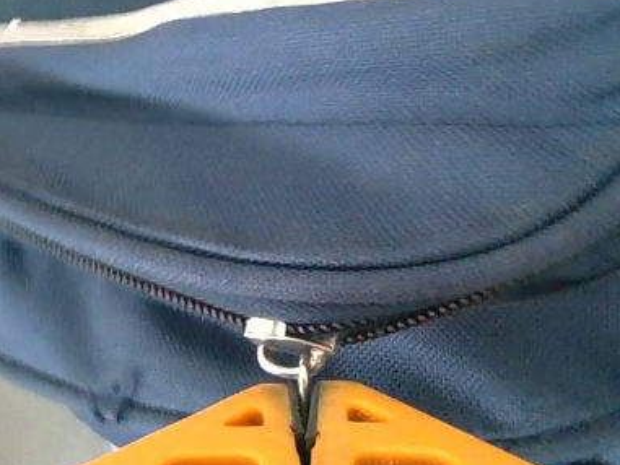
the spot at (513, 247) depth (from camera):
94 millimeters
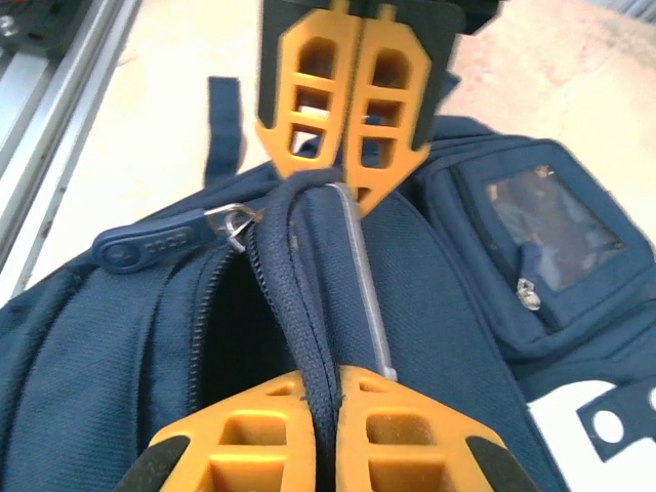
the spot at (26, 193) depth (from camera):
255 millimeters
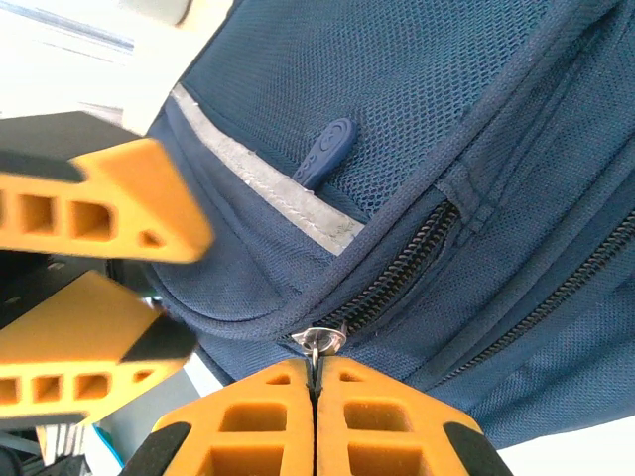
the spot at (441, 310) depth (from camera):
101 millimeters
